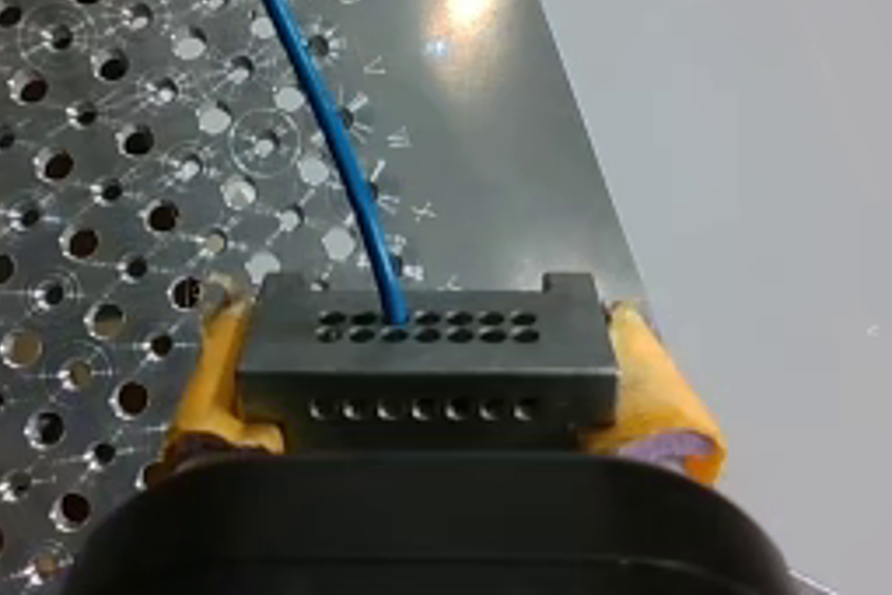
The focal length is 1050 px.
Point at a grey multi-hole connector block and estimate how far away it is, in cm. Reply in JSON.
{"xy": [491, 376], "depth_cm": 11.6}
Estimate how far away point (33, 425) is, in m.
0.249
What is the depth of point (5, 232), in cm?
25.2
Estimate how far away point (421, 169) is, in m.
0.271
